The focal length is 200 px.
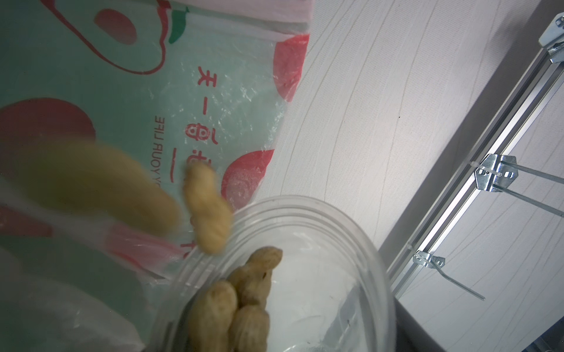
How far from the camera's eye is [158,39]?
0.116 m

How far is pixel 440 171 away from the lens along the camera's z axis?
1.255 feet

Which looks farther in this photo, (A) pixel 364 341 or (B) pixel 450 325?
(B) pixel 450 325

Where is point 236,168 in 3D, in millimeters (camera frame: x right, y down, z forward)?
(-41, -2, 152)

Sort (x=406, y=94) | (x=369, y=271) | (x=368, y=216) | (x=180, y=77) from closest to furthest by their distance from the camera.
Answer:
1. (x=180, y=77)
2. (x=406, y=94)
3. (x=369, y=271)
4. (x=368, y=216)

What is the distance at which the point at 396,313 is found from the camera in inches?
2.70

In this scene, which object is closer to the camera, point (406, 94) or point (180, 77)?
point (180, 77)

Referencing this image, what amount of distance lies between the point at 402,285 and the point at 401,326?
0.416 meters

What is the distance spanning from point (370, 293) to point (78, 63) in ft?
0.633

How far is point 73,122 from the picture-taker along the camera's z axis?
121 mm

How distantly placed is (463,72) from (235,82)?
1.345 feet

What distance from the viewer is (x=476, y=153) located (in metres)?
0.328

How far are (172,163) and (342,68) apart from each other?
1.103 feet

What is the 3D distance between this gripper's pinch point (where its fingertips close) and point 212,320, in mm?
40

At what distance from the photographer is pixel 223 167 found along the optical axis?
15.0cm

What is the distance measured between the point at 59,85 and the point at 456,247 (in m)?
0.578

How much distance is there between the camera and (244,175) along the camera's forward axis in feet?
0.508

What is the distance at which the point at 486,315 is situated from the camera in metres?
0.434

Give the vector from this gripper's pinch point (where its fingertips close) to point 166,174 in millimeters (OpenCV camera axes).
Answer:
(-88, -49, 47)

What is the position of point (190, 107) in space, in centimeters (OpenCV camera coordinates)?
(-6.8, -4.1, 13.5)

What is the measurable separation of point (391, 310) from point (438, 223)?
14.39 inches

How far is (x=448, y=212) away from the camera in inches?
13.56

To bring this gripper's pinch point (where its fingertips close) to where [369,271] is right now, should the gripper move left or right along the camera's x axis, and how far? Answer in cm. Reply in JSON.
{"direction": "right", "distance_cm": 15.7}

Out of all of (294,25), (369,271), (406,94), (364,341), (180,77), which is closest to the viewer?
(364,341)

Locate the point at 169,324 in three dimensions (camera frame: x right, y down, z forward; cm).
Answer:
(-3.8, 4.6, 6.4)

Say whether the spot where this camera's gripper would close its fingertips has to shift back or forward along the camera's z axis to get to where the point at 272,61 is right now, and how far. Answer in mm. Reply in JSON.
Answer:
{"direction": "forward", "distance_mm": 28}
